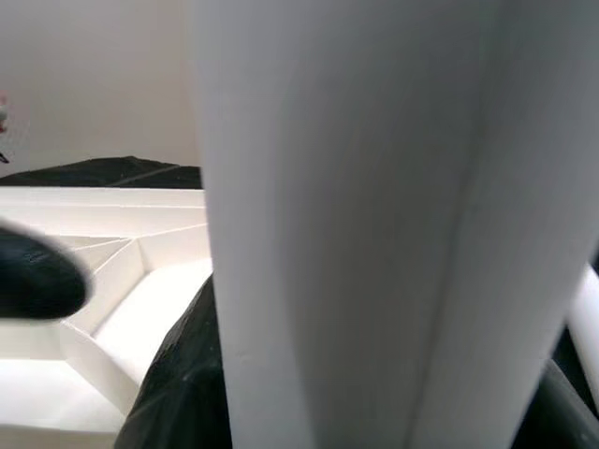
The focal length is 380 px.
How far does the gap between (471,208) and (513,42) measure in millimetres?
20

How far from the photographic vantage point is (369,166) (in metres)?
0.049

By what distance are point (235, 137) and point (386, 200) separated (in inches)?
0.89

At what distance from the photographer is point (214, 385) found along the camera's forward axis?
6.3cm

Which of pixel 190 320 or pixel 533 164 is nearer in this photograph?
pixel 533 164

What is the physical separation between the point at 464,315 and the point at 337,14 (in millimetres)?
46

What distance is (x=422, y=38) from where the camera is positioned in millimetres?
43

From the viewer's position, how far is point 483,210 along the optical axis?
0.051m

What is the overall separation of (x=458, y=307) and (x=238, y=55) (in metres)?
0.047

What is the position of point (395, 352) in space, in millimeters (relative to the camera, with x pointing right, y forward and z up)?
(15, 60, -21)

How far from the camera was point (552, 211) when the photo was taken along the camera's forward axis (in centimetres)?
5.2

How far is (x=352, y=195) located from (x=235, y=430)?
4.6 centimetres

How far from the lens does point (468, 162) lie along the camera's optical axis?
0.158 ft

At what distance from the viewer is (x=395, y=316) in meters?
0.057

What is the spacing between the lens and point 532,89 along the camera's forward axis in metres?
0.046

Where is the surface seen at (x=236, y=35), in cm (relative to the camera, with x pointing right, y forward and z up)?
(-0.8, 4.6, 2.2)

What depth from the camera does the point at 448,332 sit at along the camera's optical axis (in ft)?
0.193

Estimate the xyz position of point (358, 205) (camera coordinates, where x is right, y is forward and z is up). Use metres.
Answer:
(0.008, 0.051, 0.002)

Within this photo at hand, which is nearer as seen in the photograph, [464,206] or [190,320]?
[464,206]

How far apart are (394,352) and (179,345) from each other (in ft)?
0.120
